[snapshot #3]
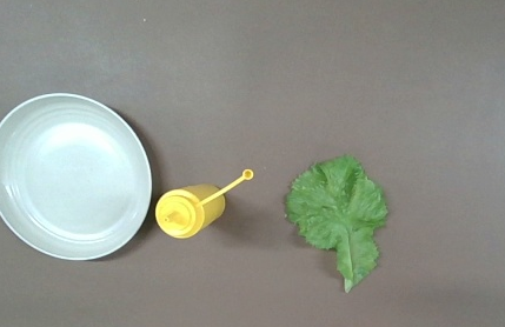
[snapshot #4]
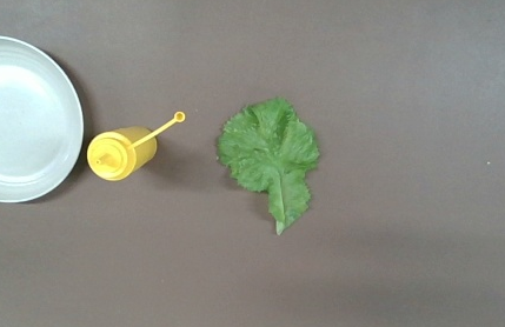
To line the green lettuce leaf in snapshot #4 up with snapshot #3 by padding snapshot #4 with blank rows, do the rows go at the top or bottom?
top

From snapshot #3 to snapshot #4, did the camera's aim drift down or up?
down

